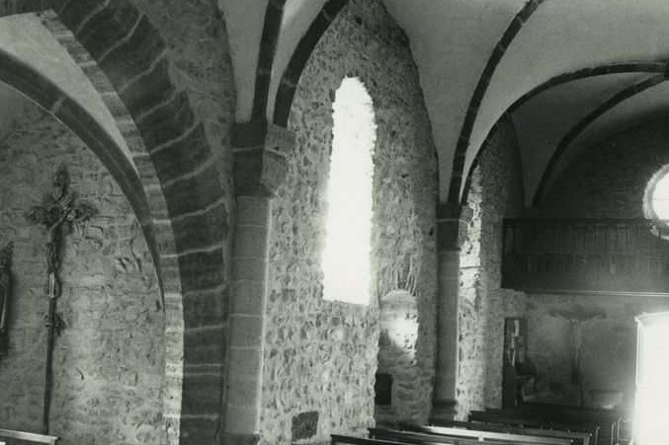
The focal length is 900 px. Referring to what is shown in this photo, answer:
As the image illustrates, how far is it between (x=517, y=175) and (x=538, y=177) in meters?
0.49

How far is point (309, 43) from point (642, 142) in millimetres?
11060

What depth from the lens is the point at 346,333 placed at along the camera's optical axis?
10.2 m

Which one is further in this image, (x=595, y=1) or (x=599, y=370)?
(x=599, y=370)

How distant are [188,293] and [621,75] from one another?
9.86 metres

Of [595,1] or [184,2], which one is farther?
[595,1]

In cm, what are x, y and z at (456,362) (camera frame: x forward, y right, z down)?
(1249, 170, 196)

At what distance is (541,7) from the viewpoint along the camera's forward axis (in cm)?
1096

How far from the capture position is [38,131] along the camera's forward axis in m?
10.3

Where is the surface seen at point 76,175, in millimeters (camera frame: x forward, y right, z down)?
(9983, -2852, -523)

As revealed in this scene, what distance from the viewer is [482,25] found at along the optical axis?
11151 mm

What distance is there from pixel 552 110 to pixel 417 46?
529cm

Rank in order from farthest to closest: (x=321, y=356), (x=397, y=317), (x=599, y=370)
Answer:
1. (x=599, y=370)
2. (x=397, y=317)
3. (x=321, y=356)

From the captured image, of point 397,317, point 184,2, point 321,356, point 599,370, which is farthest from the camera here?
point 599,370

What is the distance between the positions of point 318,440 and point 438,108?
16.4 feet

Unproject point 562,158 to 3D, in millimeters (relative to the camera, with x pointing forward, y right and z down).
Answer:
(17865, 4547, -1278)

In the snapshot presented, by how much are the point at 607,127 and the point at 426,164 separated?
6.65 metres

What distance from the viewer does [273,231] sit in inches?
337

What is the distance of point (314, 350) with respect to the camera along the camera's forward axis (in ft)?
30.9

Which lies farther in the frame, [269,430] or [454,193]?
[454,193]

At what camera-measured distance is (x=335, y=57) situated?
9996 mm

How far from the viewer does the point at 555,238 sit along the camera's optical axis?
1721cm

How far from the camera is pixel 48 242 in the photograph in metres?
9.94
